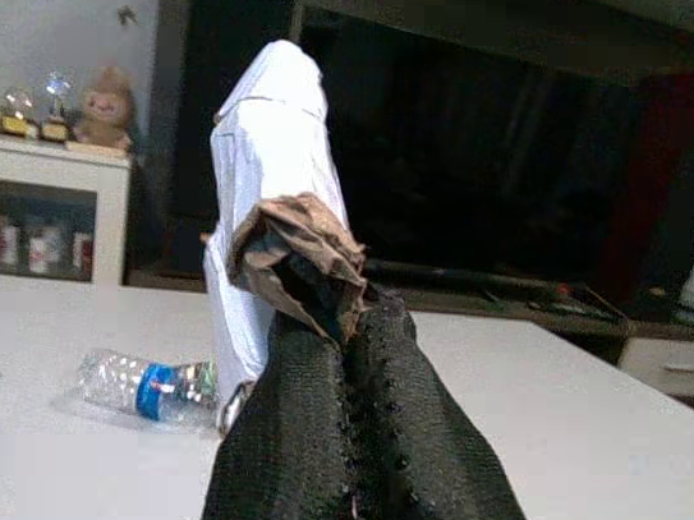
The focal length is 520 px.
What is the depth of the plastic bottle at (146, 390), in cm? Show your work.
True size ≈ 4.3 cm
Opposite edges: (144, 415), (150, 362)
Size in the image = √((150 − 144)² + (415 − 362)²) = 53 px
Depth = focal length × true size / size in the image = 520 × 4.3 / 53 = 42.2 cm
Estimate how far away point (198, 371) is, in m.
0.438
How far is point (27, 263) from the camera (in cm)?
113.1
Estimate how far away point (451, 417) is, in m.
0.065
